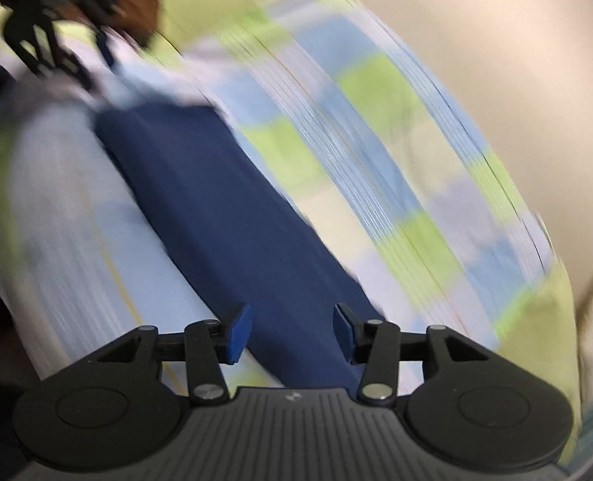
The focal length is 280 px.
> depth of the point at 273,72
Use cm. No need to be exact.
61 centimeters
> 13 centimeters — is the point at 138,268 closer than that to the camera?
Nope
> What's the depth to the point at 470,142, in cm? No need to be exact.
57 centimeters
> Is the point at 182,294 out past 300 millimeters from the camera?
Nope
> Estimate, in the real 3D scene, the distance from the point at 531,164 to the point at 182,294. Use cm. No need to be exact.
102 centimeters
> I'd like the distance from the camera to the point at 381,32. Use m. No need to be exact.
0.57 meters
